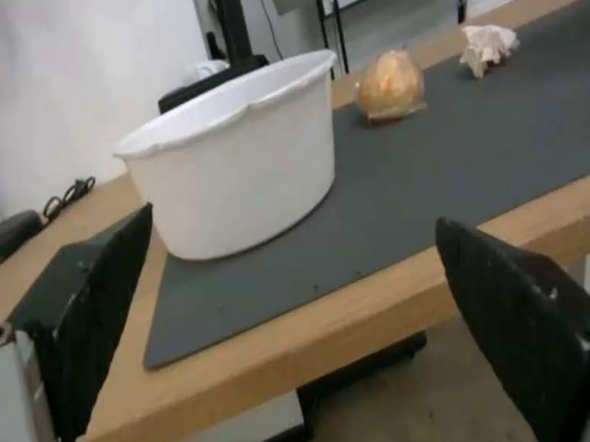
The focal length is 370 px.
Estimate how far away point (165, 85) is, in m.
0.80
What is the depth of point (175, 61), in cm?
78.9
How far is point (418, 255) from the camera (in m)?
0.25
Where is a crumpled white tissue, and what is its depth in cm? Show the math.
Pixel: (489, 46)
Endpoints: (462, 50), (511, 53)
Apparent size = sqrt((511 - 462)^2 + (53 - 50)^2) = 49 px
Actual size: about 6.1 cm
Depth = focal length * actual size / apparent size = 370 * 6.1 / 49 = 46.1 cm
